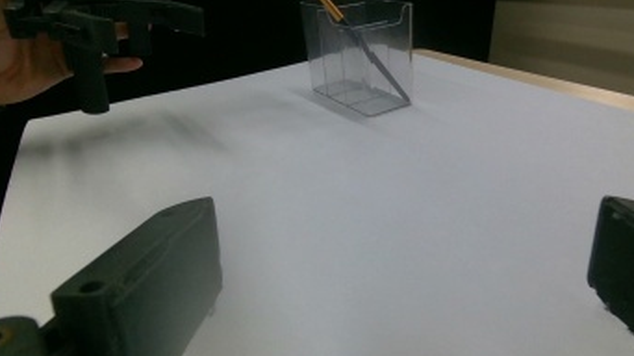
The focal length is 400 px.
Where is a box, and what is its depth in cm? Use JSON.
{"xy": [360, 52], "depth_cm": 37.6}
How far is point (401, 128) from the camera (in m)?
0.376
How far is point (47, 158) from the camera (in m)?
0.377
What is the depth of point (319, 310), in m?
0.200
